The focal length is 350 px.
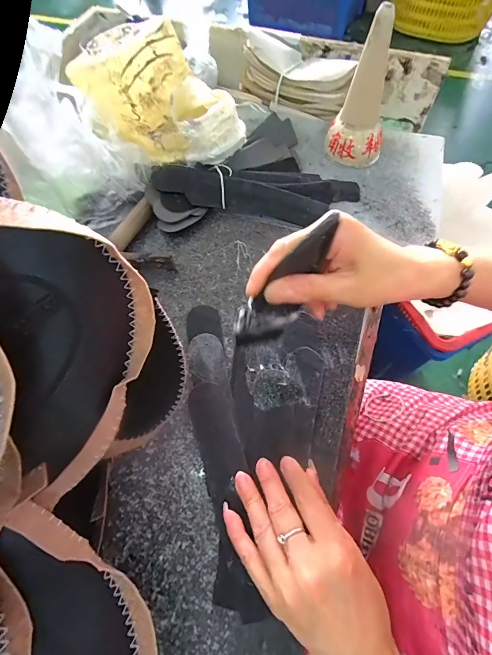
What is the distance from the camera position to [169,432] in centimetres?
31.2

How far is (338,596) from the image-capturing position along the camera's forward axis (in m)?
0.21

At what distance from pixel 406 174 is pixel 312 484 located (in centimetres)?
39.2

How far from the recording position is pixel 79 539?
21.3 centimetres

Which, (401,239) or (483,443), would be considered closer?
(483,443)

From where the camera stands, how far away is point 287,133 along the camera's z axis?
0.44 meters

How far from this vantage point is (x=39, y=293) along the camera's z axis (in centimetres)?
17.2

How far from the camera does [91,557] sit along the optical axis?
0.690 feet

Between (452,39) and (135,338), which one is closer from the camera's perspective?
(135,338)

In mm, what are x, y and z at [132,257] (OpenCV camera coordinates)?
(-122, -75, 372)

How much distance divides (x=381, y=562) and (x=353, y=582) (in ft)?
0.48

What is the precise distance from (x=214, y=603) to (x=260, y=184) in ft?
1.32

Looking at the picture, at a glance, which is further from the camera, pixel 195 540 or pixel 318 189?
pixel 318 189

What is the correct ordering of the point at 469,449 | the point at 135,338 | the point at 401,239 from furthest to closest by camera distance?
the point at 401,239 > the point at 469,449 > the point at 135,338

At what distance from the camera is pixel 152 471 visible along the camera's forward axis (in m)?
0.30

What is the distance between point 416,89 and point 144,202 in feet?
1.32

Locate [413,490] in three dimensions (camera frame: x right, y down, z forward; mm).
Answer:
(160, 156, 329)

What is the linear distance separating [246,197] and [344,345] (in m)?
0.21

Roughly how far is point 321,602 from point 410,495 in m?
0.17

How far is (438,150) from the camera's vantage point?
1.508 ft

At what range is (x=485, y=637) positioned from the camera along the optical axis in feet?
0.60

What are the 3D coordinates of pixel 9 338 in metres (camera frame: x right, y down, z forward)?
(-0.118, 0.006, 0.172)

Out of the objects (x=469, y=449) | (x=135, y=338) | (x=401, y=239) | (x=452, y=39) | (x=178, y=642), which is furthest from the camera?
(x=452, y=39)
